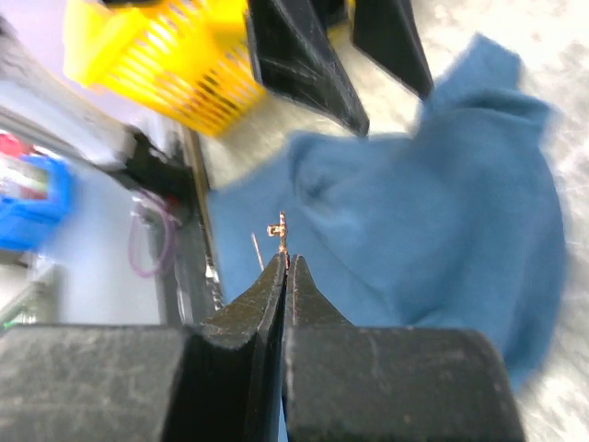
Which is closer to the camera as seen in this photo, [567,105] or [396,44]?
[396,44]

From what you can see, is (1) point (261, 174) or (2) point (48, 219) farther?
(2) point (48, 219)

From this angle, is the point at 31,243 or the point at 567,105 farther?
the point at 31,243

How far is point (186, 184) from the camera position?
2.145 feet

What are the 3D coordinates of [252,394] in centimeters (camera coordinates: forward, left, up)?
(5.7, 0.8, -2.8)

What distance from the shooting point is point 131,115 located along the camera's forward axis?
2.845 ft

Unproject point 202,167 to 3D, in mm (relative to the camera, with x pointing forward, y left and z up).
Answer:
(656, 180, 94)

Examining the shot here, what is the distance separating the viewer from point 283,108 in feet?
1.915

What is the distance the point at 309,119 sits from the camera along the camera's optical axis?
543mm

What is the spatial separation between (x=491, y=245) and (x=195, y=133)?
57.7 cm

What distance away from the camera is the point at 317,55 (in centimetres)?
19.2

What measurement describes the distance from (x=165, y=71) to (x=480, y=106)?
0.414m

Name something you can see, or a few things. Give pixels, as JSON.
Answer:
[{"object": "brooch", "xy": [279, 228]}, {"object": "garment", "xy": [433, 212]}]

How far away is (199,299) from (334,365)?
0.548 meters

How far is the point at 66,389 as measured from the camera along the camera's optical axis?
31 mm

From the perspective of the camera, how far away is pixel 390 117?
463 millimetres

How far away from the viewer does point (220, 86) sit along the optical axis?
0.568 meters

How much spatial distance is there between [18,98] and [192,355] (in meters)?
0.523
